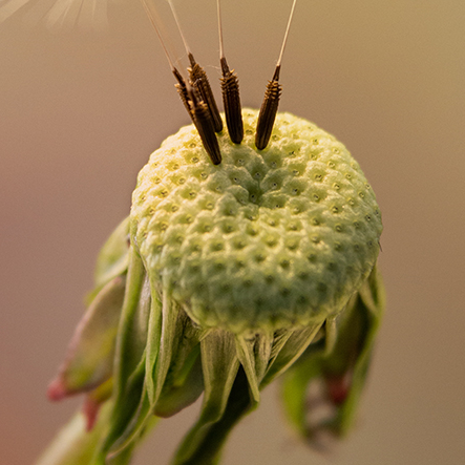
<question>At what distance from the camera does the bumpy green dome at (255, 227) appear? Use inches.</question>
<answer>around 1.7in</answer>
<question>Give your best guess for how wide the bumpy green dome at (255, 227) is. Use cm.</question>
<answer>around 1.0cm</answer>
